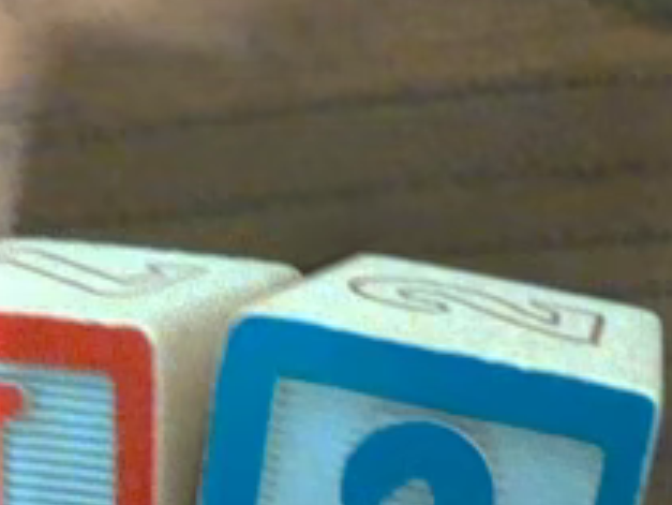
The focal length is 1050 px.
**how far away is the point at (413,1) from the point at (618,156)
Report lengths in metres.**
0.023 m.

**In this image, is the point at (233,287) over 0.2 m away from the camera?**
No.

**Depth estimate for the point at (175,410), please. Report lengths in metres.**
0.077 m.

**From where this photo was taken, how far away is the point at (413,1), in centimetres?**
9.7 cm.

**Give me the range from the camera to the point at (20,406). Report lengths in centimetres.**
7.8 cm.

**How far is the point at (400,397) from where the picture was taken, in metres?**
0.068 m.

